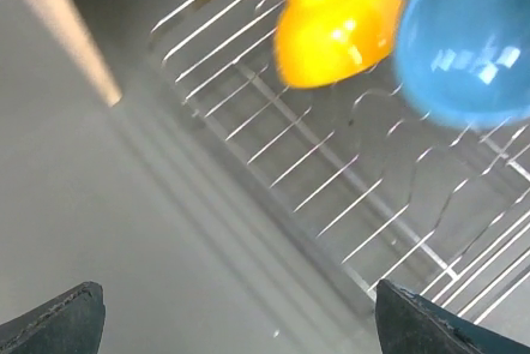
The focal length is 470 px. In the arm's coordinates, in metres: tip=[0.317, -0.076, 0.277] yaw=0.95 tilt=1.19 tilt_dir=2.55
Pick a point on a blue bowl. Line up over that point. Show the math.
Blue bowl: pixel (480, 63)
Going straight down, the gripper lands at: (268, 351)
Gap right in the picture ≈ 0.133 m
Gap up in the picture ≈ 0.149 m
Picture right, in the arm's axes = (cos(yaw), sin(yaw)) = (cos(0.95), sin(0.95)) = (0.582, 0.813)
Picture up, in the arm's axes = (-sin(yaw), cos(yaw)) = (-0.813, 0.582)
Move = gap right × picture right + gap up × picture up = 0.133 × (0.582, 0.813) + 0.149 × (-0.813, 0.582) = (-0.044, 0.195) m
Target = tip + move = (0.317, -0.076) + (-0.044, 0.195) = (0.273, 0.119) m
Length of the move = √((-0.044)² + 0.195²) = 0.200 m
Lined up before the move (within 0.02 m)? 0.200 ≥ 0.02, so no
